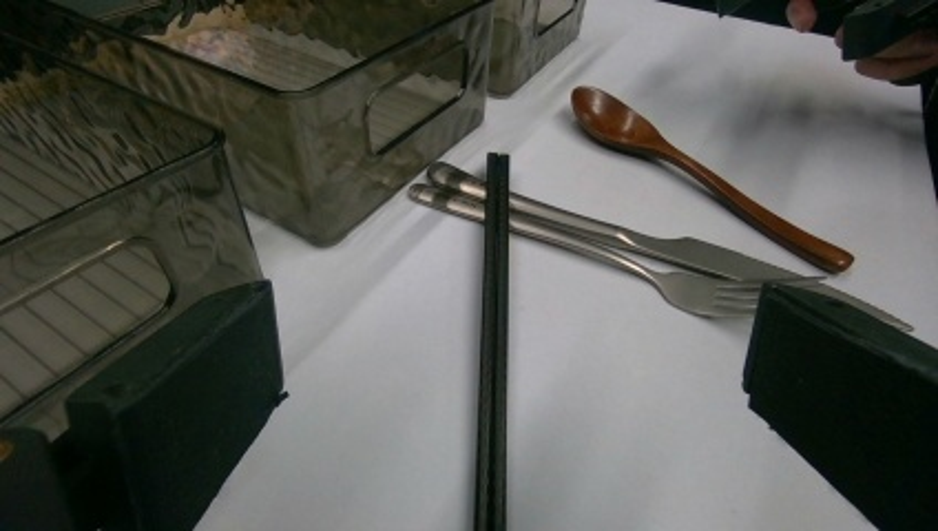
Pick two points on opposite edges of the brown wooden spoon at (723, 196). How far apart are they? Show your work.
Actual size ≈ 17.6 cm
Opposite edges: (570, 95), (836, 271)
Size in pixels = √((836 - 570)² + (271 - 95)²) = 319 px
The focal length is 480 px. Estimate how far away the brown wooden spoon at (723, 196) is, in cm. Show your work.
Depth = focal length × actual size / size in pixels = 480 × 17.6 / 319 = 26.5 cm
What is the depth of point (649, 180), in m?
0.278
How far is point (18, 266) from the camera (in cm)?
11.6
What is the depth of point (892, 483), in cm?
6.3
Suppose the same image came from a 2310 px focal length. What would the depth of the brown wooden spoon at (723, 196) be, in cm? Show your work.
Depth = focal length × actual size / size in pixels = 2310 × 17.6 / 319 = 127.4 cm
